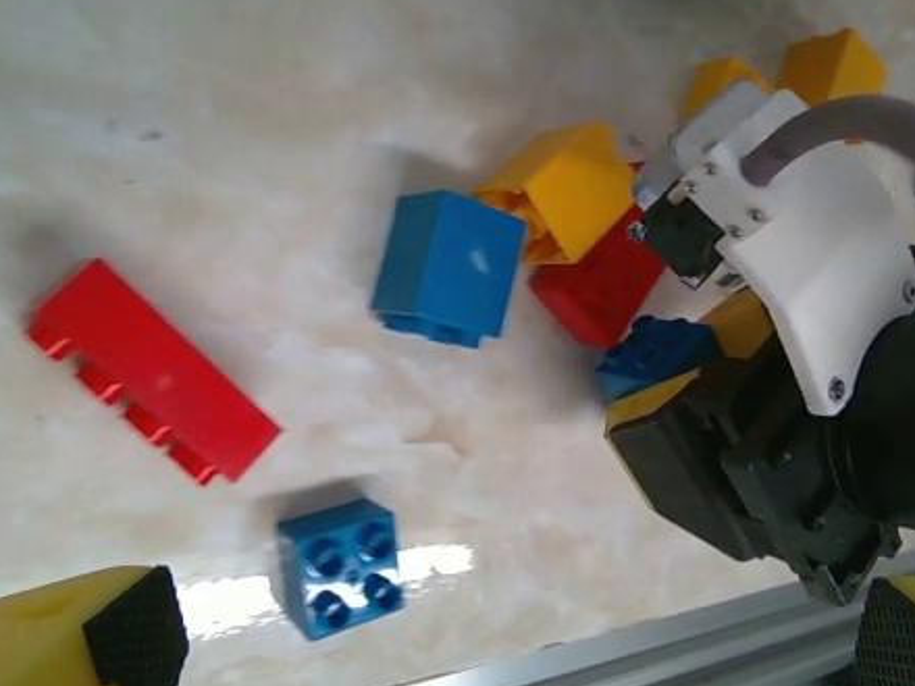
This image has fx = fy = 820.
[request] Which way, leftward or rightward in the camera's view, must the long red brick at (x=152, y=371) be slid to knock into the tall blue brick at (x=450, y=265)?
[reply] Rightward.
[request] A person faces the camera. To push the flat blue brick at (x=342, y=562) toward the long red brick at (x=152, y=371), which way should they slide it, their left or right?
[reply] Right.
